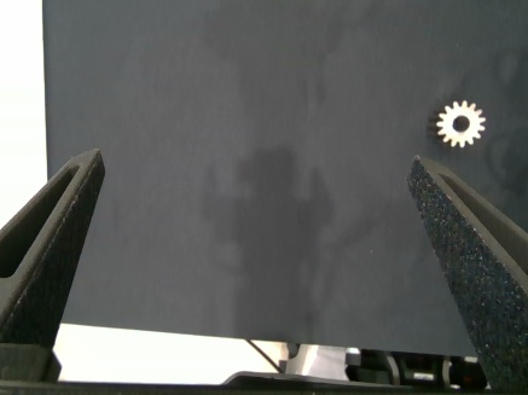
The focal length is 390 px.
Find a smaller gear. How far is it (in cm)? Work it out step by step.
Pixel: (460, 121)
Edges: (436, 123), (482, 123)
Apparent size = 482 - 436 = 46 px
Actual size: about 4.1 cm
Depth = focal length * actual size / apparent size = 390 * 4.1 / 46 = 34.8 cm
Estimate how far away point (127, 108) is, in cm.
42.3
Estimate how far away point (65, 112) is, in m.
0.43
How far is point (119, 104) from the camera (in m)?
0.42
